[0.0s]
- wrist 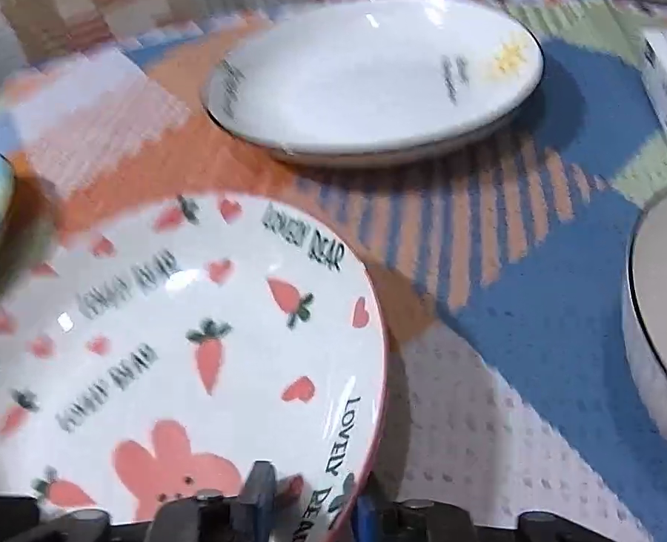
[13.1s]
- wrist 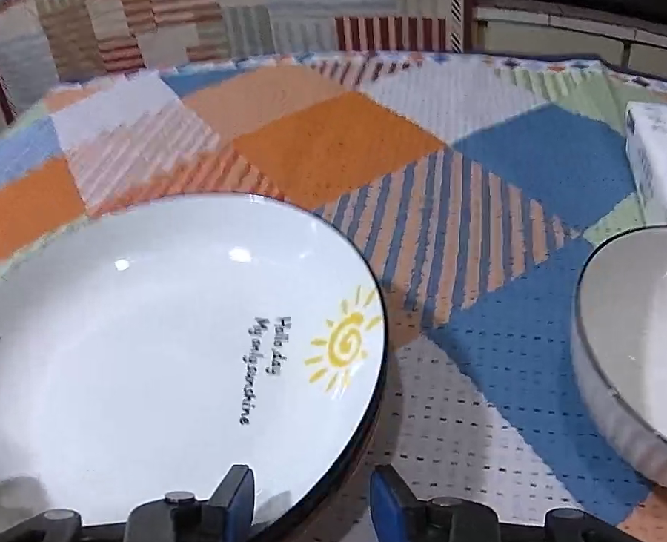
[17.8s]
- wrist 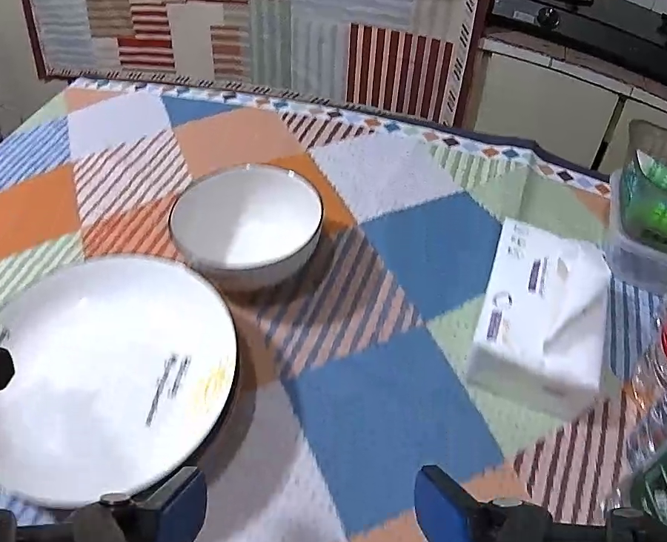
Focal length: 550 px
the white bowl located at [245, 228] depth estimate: 0.480 m
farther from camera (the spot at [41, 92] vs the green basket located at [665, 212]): the spot at [41, 92]
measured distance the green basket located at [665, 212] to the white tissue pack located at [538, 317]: 0.158 m
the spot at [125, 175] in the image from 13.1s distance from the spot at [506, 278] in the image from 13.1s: 0.294 m
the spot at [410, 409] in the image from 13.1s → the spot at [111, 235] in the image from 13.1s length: 0.175 m
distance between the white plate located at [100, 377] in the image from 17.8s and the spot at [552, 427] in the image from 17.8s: 0.328 m
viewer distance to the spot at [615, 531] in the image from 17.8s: 0.076 m
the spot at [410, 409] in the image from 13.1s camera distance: 0.231 m
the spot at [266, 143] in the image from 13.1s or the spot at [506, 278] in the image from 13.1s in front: the spot at [506, 278] in the image from 13.1s
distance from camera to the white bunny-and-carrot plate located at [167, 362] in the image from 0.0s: 0.206 m
